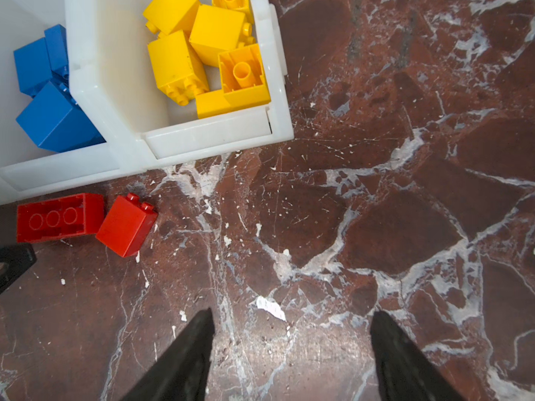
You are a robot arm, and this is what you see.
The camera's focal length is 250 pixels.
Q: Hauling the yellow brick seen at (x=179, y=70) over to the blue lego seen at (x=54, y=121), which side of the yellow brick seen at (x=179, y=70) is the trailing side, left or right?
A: right
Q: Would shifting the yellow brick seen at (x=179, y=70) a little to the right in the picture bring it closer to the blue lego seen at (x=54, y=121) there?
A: no
